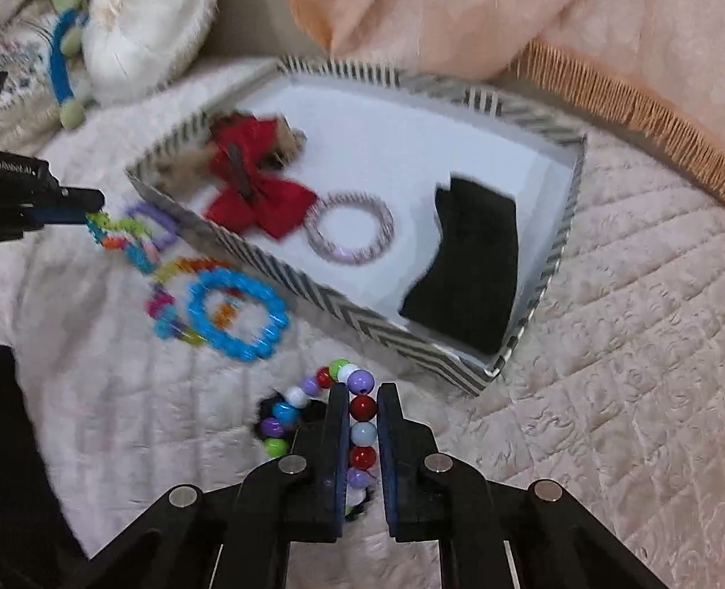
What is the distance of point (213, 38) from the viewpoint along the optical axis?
502 mm

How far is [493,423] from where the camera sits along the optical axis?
0.159 m

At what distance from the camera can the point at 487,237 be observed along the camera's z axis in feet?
0.582

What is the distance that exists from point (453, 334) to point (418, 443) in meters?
0.086

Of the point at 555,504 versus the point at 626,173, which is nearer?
the point at 555,504

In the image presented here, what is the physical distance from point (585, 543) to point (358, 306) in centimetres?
12.8

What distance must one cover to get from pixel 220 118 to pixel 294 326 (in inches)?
9.32

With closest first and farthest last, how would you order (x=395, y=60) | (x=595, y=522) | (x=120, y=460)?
(x=595, y=522) → (x=120, y=460) → (x=395, y=60)

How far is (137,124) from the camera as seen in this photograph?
38.5cm

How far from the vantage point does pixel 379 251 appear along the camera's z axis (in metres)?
0.215

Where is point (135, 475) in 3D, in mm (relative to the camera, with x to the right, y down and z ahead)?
(-127, 101, 151)

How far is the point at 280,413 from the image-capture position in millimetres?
153

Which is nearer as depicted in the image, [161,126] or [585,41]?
[585,41]

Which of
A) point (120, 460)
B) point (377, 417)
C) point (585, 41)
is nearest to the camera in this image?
point (377, 417)

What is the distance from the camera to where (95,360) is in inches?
7.51

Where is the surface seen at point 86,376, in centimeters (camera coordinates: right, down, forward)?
(-18.9, 5.5, 18.4)

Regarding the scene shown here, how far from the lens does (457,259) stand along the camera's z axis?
0.174 m

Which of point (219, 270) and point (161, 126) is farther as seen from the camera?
point (161, 126)

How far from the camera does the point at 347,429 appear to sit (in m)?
0.096

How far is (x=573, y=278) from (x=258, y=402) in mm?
202

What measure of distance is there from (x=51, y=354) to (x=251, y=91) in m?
0.320

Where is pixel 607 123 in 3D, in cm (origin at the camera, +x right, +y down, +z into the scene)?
(26.4, -18.6, 28.1)

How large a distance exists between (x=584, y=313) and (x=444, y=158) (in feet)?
0.517
